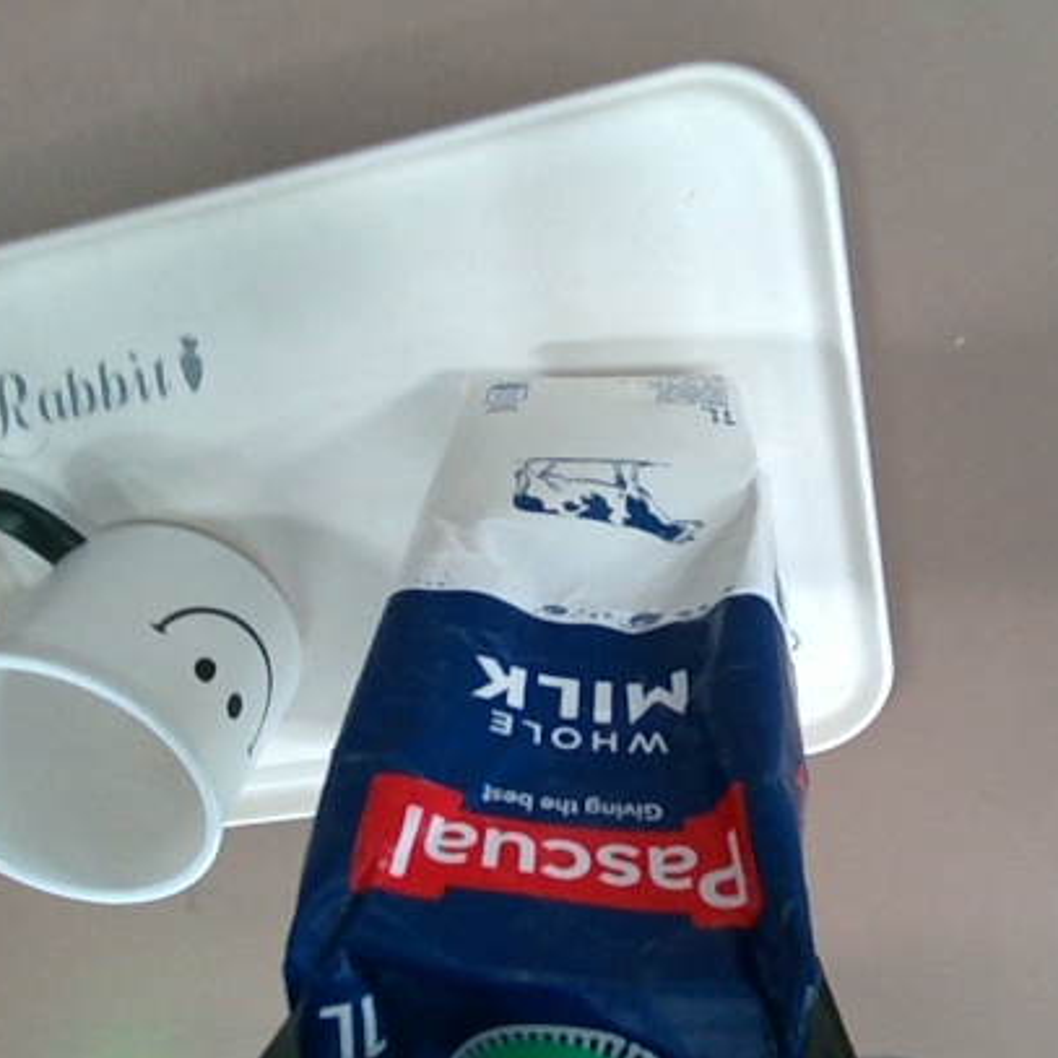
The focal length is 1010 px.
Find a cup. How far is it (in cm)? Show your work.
Pixel: (79, 742)
Endpoints: (30, 884), (104, 527)
Size in pixels = sqrt((104 - 30)^2 + (884 - 527)^2) = 365 px
Real size ≈ 11.3 cm
Depth = focal length * real size / size in pixels = 1010 * 11.3 / 365 = 31.3 cm
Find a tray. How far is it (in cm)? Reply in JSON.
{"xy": [243, 362], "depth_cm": 30.0}
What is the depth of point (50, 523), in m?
0.317
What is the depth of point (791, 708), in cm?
16.6
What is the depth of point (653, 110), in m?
0.254
